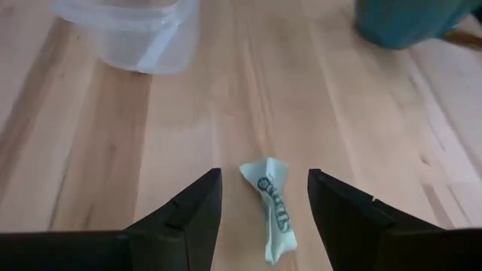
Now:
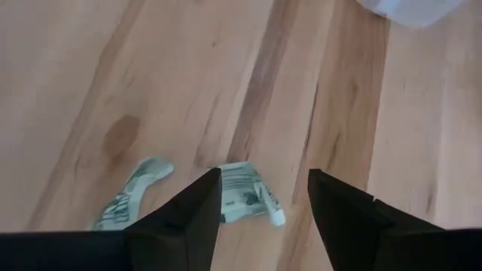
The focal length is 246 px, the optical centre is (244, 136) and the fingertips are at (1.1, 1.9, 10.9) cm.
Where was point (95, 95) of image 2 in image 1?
out of view
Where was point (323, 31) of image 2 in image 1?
[79, 100]
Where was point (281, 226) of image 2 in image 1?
out of view
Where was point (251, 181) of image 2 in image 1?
out of view
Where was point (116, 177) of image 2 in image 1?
out of view
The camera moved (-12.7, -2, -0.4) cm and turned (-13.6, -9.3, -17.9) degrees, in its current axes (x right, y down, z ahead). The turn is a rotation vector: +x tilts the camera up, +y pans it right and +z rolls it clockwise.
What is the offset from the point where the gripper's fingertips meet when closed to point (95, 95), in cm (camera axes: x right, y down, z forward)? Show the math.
Same point in image 1: out of view, so can't triangulate
Depth by eye ≈ 15.6 cm
Right of the camera ≈ -9.6 cm
Down from the camera ≈ -2.7 cm
From the fingertips = (right, down, depth) - fingertips = (-9.6, -2.7, 15.6) - (1.1, 1.9, 10.9) = (-10.7, -4.6, 4.7) cm
Between the fingers? no
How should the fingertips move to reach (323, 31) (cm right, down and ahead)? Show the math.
Same point in image 1: (79, 100)
Lens distortion: small
Corrected for the turn = (79, 100) rotated by (13.6, 9.3, 17.9) degrees = (147, -1)
Shift in x = 147 - 323 = -176 px
Pixels from centre = 147 - 244 = -97 px
Depth = (focal length * move right - pixels from centre * move ahead) / shift = (246 * (-12.7) - (-97) * (-0.4)) / (-176) = (-3124.2 - 38.8) / (-176) = -3163 / (-176) = 18.0 cm
Right of the camera = (x - centre x) * depth / focal length = (323 - 244) * 18.0 / 246 = 5.8 cm
Down from the camera = (y - centre y) * depth / focal length = (31 - 136) * 18.0 / 246 = -7.7 cm
From the fingertips = (right, down, depth) - fingertips = (5.8, -7.7, 18.0) - (1.1, 1.9, 10.9) = (4.7, -9.6, 7.1) cm
Between the fingers? no
